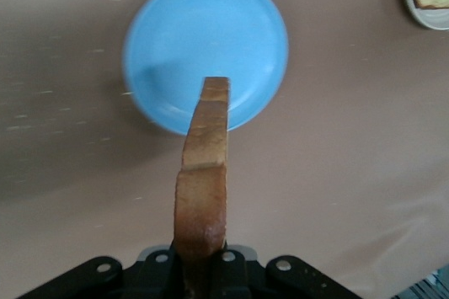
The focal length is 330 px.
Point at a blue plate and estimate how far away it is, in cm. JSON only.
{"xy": [211, 24], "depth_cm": 39.3}
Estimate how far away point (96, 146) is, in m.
0.413
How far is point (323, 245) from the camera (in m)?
0.659
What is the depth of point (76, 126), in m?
0.394
